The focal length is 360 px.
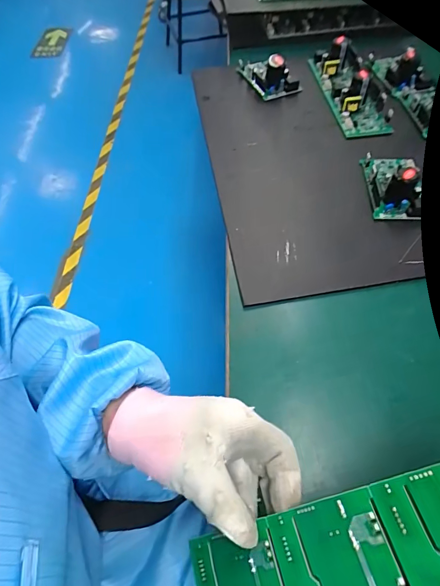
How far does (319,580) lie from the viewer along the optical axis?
200 mm

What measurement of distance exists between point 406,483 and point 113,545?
0.866 feet

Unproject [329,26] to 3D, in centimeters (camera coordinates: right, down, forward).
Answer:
(21.0, -51.2, 68.4)

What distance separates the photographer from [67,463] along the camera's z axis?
0.234 meters

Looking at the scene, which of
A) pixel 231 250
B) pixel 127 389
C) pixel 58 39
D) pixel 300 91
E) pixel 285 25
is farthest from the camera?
pixel 58 39

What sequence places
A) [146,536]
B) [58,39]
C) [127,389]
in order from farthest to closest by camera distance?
[58,39] > [146,536] > [127,389]

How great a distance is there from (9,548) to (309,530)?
6.26 inches

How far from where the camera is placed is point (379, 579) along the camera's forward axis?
18.5 centimetres

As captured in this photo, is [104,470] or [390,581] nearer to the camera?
[390,581]

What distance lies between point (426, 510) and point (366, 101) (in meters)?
0.554

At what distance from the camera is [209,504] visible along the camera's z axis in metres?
0.222

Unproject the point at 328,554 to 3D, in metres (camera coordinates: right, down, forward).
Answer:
(0.062, 0.149, 0.202)

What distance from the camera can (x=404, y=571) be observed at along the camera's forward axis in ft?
0.589

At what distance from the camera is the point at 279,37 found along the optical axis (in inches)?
27.46

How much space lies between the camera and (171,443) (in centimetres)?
23.2

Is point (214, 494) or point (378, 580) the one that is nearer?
point (378, 580)

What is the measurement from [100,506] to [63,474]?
0.388 ft

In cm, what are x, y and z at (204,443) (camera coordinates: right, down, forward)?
(-1.0, 9.8, 23.3)

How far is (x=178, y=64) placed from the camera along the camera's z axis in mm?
1939

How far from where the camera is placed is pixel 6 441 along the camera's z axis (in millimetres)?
184

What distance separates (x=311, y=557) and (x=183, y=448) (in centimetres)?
9.6

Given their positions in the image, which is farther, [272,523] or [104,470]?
[104,470]

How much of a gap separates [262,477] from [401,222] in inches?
13.47
